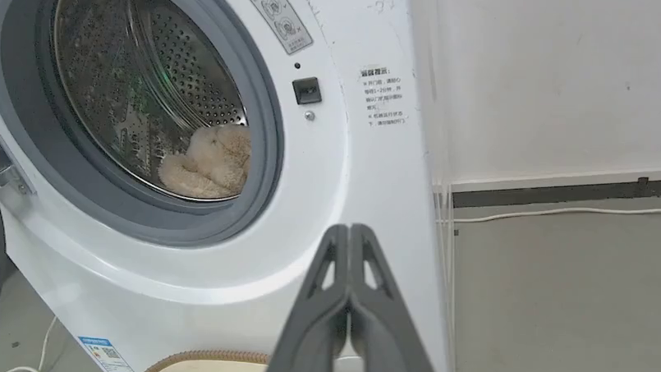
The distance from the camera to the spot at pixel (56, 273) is 22.7 inches.
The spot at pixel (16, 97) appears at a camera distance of 18.0 inches.
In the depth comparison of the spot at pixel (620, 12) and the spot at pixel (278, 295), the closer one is the spot at pixel (278, 295).
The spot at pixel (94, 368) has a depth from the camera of 31.0 inches.
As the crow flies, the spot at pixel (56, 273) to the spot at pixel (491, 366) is 26.4 inches.
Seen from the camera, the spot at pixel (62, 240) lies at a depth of 21.6 inches.
